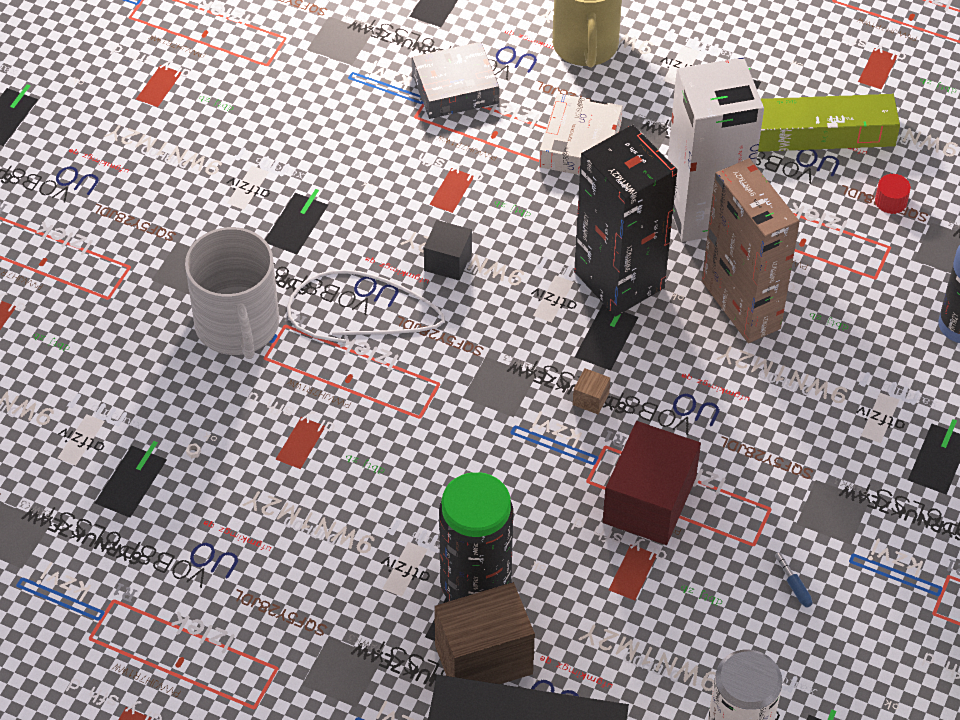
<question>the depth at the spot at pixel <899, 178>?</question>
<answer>about 2.66 meters</answer>
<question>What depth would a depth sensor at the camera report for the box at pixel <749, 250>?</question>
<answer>about 2.46 meters</answer>
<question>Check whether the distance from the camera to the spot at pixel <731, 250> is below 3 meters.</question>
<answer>yes</answer>
